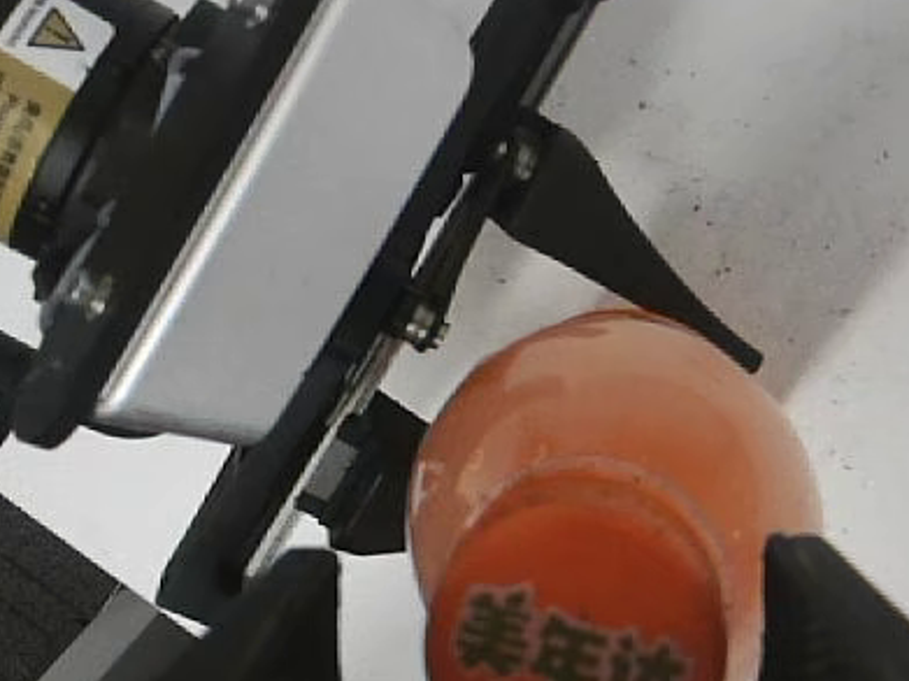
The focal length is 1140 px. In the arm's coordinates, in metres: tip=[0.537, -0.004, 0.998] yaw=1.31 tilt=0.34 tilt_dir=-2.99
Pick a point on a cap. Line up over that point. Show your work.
Cap: pixel (575, 656)
Spot straight below the gripper: (552, 630)
Offset right in the picture: about 0.004 m
Offset up in the picture: about 0.003 m
Picture right, in the arm's axes = (cos(yaw), sin(yaw)) = (cos(1.31), sin(1.31)) = (0.258, 0.966)
Picture up, in the arm's axes = (-sin(yaw), cos(yaw)) = (-0.966, 0.258)
Move = offset right * picture right + offset up * picture up = 0.004 * (0.258, 0.966) + 0.003 * (-0.966, 0.258) = (-0.002, 0.005) m
Target = tip + move = (0.537, -0.004) + (-0.002, 0.005) = (0.535, 0.001) m
Distance to move = sqrt((-0.002)^2 + 0.005^2) = 0.005 m
Lined up to begin with (within 0.02 m)? 0.005 < 0.02, so yes
